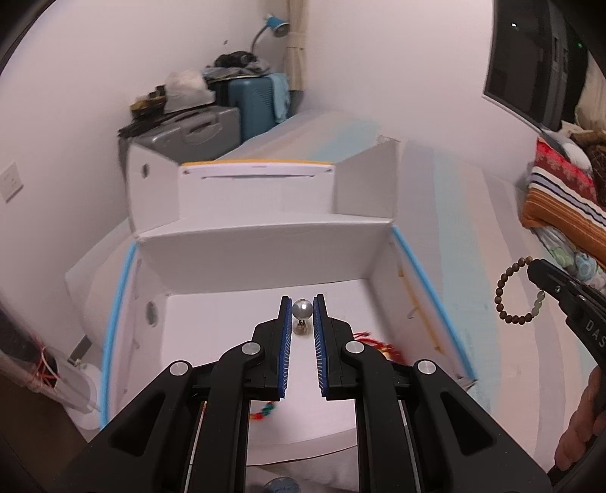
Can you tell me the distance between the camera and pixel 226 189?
450mm

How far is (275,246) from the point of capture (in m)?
0.28

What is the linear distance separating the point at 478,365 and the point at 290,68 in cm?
131.8

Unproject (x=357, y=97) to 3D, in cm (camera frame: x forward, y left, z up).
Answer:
(101.2, -29.5, 79.8)

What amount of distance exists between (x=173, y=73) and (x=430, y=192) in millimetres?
975

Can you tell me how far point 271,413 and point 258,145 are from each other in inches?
31.22

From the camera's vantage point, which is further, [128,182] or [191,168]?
[191,168]

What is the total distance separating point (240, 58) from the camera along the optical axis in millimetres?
738

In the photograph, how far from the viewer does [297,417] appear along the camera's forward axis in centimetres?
21.9

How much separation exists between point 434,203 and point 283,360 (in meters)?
0.72

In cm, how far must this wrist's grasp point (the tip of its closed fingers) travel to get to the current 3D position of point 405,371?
7.5

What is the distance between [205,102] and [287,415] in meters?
0.92

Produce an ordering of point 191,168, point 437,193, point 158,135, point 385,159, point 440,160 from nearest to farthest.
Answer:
point 385,159 < point 191,168 < point 158,135 < point 437,193 < point 440,160

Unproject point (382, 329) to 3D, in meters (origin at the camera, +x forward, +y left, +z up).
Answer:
(0.312, -0.118, -0.117)

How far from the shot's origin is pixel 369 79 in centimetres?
92.7

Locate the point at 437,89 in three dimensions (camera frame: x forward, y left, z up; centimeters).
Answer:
(81.1, -68.1, 79.7)

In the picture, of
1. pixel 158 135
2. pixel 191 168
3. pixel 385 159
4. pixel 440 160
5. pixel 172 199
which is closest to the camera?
pixel 385 159

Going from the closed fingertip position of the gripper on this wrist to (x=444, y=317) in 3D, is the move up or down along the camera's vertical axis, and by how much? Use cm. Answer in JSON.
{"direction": "down", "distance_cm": 3.6}

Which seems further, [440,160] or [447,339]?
[440,160]

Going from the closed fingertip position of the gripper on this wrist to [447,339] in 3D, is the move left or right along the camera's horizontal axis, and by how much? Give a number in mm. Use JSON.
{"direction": "right", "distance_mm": 151}

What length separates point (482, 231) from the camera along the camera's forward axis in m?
0.56

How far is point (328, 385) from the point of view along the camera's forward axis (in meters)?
0.06

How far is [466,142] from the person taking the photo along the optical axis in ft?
2.94

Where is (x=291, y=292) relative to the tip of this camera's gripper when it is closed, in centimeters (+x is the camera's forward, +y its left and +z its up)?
(21.3, 1.5, -2.9)

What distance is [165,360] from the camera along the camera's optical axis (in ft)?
0.79

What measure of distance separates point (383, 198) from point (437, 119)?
1.01m
